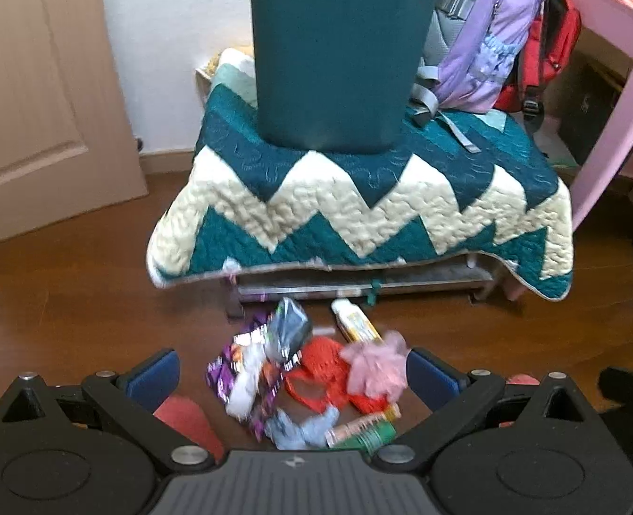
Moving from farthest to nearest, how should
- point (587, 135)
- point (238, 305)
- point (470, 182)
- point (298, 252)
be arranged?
point (587, 135) → point (238, 305) → point (298, 252) → point (470, 182)

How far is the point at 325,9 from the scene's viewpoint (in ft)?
0.967

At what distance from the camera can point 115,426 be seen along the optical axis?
66 mm

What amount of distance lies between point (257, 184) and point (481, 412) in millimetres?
381

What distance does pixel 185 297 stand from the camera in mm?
714

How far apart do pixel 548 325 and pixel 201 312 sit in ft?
2.717

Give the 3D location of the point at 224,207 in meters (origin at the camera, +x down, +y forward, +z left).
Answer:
(-0.064, 0.437, 0.116)

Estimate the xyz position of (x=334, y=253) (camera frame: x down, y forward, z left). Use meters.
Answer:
(-0.005, 0.526, -0.026)

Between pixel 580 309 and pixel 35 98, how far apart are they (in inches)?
57.45

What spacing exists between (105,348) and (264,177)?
50.7 cm

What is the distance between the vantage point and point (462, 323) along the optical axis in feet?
2.420

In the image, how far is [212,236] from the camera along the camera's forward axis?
46.8cm

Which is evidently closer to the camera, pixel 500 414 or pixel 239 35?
pixel 500 414

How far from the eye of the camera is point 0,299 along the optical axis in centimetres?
63.6

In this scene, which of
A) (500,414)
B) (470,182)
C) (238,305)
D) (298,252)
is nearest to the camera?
(500,414)

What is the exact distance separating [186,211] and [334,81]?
0.774ft

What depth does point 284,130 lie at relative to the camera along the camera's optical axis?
42.9 centimetres

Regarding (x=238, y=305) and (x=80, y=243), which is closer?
(x=238, y=305)

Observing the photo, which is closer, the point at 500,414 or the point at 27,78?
the point at 500,414

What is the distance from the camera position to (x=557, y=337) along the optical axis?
2.401ft

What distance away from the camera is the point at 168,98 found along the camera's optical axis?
0.776m

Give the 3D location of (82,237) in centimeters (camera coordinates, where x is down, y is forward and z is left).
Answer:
(-5.5, 77.8, 60.3)

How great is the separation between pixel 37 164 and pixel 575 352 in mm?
1424
